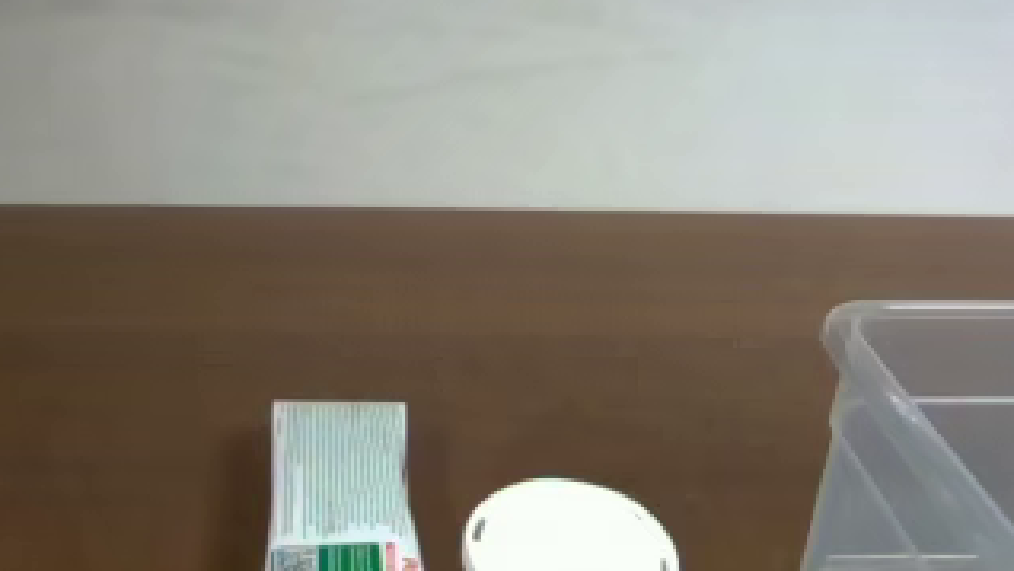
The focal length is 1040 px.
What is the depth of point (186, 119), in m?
0.599
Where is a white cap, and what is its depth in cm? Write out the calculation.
Position in the image: (569, 556)
Edge pixels: (467, 561), (677, 561)
Apparent span = 677 - 467 = 210 px
True span: about 3.3 cm
Distance = focal length * true span / apparent span = 1040 * 3.3 / 210 = 16.3 cm
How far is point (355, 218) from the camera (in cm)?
61.2
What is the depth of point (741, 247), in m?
0.582
